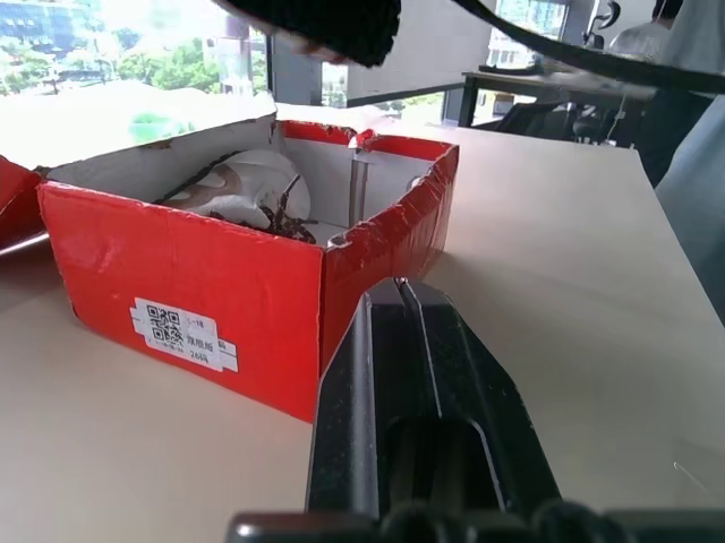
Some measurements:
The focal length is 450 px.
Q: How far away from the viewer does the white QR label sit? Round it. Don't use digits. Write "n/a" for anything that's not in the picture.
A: nineteen centimetres
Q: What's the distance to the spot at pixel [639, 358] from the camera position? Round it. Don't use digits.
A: twenty-four centimetres
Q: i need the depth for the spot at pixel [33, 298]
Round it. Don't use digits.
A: twenty-five centimetres
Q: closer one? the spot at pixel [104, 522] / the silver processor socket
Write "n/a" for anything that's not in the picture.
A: n/a
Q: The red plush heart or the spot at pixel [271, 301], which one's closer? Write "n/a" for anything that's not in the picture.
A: n/a
